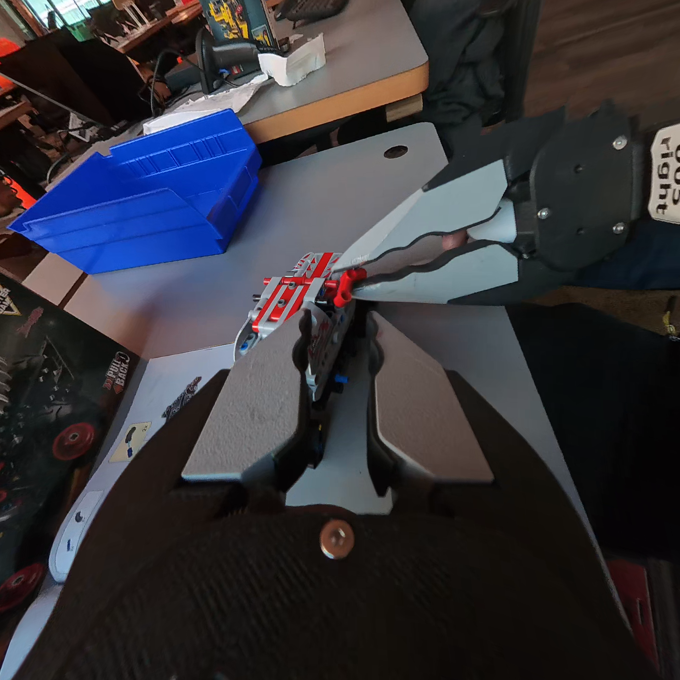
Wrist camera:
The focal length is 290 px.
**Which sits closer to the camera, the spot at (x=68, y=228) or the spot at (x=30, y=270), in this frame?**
spot at (x=68, y=228)

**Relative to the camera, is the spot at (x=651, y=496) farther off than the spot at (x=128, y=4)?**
no

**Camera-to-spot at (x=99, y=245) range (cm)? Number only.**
40.1

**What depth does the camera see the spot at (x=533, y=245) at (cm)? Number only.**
15.7

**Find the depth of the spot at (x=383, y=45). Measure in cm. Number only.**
50.3

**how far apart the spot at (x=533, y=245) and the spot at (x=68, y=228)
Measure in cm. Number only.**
52.4

